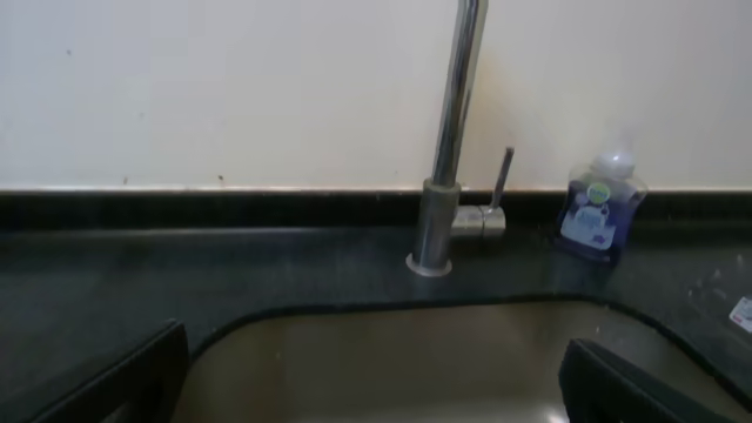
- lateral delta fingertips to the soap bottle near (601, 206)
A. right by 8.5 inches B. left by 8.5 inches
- A
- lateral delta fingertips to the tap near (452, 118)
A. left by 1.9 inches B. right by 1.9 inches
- B
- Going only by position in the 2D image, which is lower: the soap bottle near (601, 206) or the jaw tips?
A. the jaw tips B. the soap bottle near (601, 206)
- A
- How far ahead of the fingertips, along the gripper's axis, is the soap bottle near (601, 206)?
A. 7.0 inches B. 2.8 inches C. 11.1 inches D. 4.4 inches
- C
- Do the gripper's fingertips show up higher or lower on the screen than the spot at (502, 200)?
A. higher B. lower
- B
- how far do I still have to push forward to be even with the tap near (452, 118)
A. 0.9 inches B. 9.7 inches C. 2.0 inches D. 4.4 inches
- B
